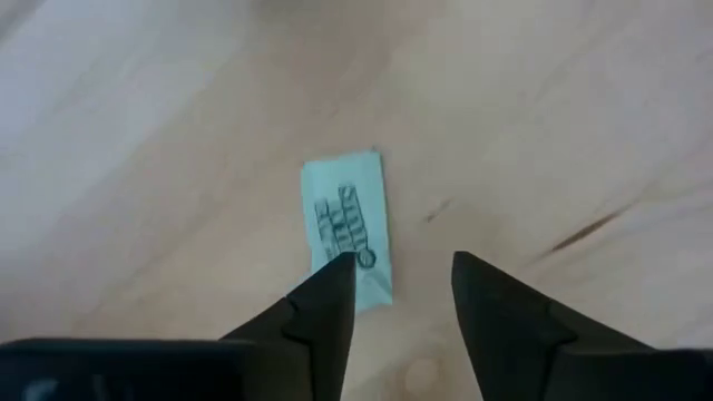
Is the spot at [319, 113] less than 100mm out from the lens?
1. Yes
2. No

2.

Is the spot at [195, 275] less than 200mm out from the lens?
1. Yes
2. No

1.

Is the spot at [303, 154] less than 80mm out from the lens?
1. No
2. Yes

1.

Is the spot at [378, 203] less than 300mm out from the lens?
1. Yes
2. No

1.

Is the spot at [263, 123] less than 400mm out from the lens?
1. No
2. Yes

2.

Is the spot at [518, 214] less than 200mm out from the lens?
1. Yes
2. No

1.

